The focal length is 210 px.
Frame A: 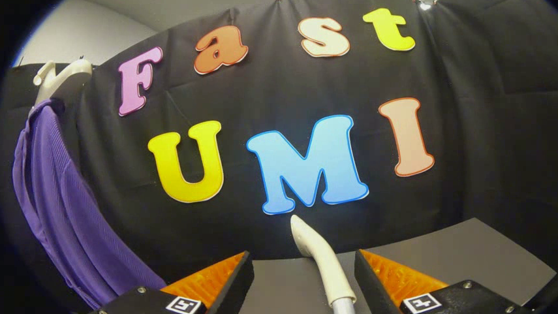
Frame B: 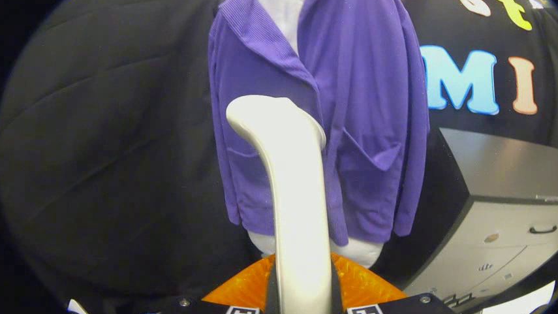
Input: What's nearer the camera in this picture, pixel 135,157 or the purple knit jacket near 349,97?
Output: the purple knit jacket near 349,97
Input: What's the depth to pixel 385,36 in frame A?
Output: 62.9 cm
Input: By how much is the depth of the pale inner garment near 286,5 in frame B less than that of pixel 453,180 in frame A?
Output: 33.4 cm
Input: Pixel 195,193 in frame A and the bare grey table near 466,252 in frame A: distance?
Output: 79.3 cm
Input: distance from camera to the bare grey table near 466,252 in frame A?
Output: 21.5 cm
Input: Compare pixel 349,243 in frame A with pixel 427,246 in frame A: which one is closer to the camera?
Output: pixel 427,246 in frame A
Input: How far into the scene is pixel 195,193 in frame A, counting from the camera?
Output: 72.1 cm
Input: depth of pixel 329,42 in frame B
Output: 25.5 cm
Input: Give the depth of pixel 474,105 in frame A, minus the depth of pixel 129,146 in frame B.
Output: -17.1 cm
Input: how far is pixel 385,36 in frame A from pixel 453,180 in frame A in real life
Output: 69.1 cm
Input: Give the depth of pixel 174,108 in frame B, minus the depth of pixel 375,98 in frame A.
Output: 15.9 cm
